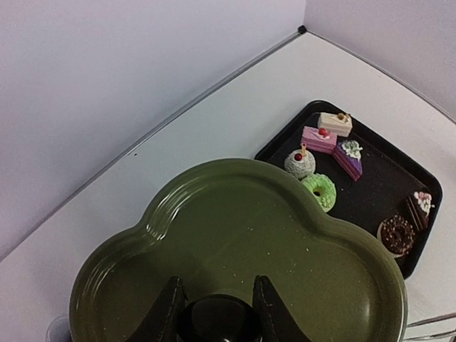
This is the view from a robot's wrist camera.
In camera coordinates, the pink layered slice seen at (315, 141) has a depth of 45.7 cm.
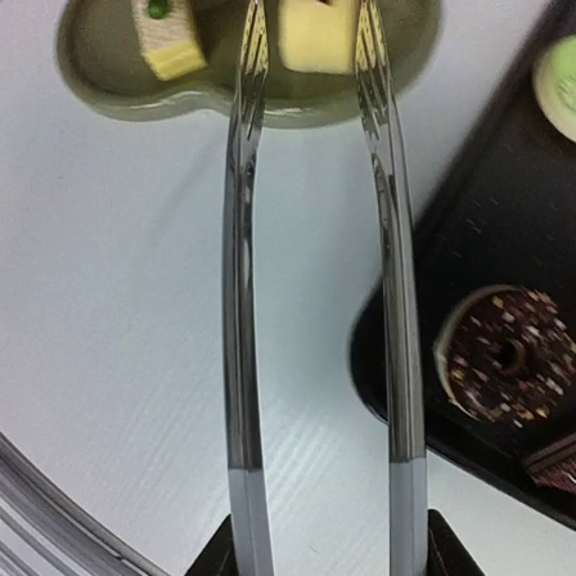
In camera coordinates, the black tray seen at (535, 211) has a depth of 22.3 cm.
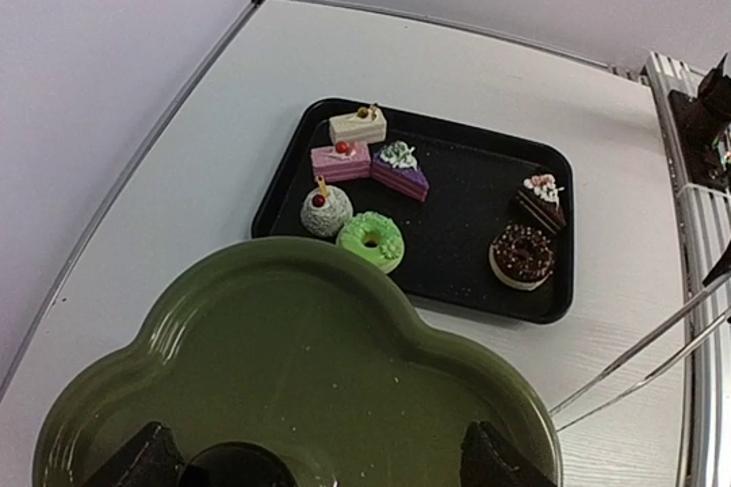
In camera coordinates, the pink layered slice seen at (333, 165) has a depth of 51.2 cm.
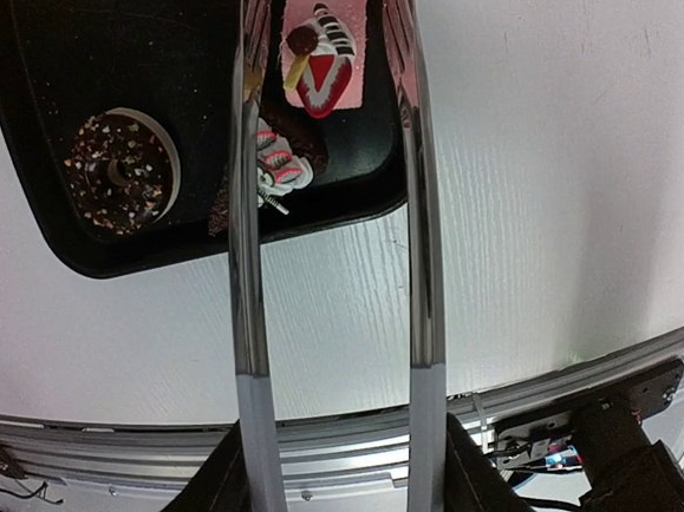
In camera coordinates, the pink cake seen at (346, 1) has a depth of 15.2 cm.
